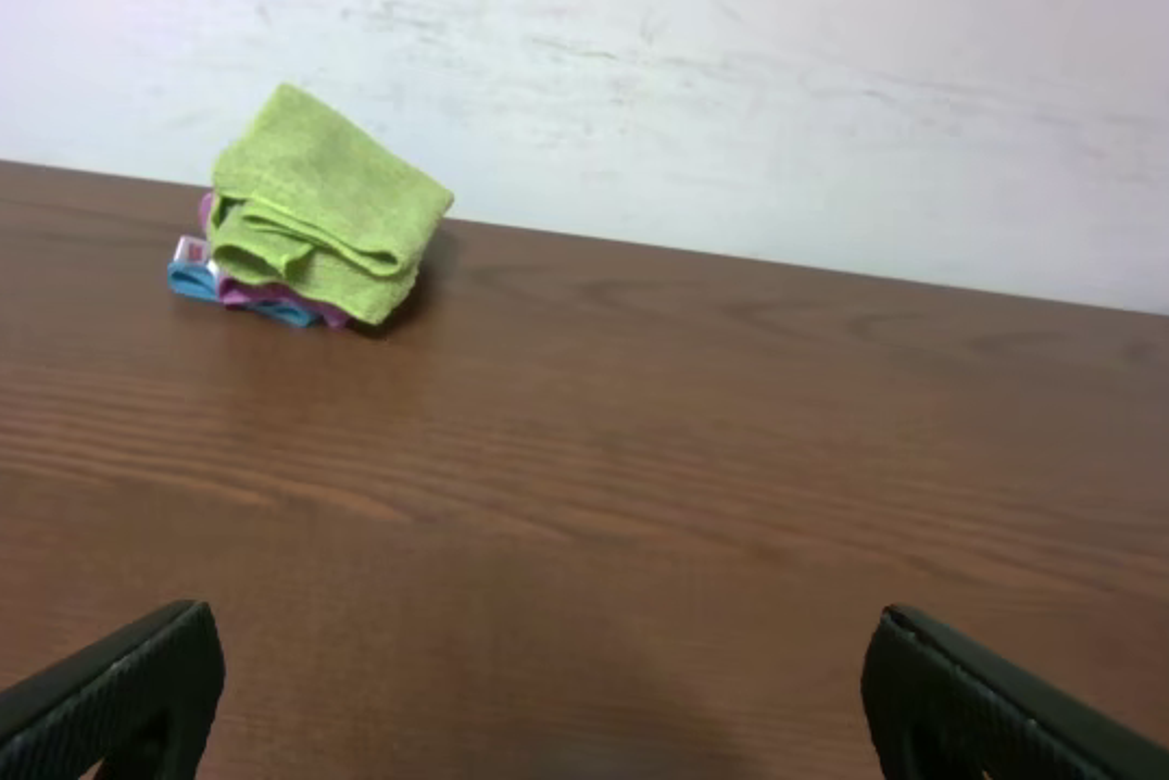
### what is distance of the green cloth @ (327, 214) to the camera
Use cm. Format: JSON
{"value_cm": 40.5}

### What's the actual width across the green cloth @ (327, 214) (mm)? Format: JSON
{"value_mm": 133}

